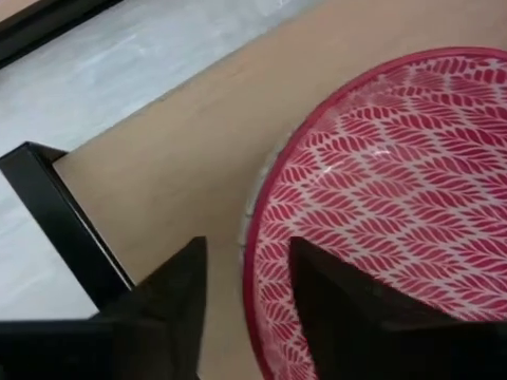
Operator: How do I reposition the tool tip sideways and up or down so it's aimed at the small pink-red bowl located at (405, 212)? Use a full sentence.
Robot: Before approaching the small pink-red bowl located at (405, 212), the arm must first move 60 mm right and 5 mm up.
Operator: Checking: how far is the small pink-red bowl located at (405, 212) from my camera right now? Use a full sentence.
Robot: Along the camera's viewing axis, the small pink-red bowl located at (405, 212) is 127 mm out.
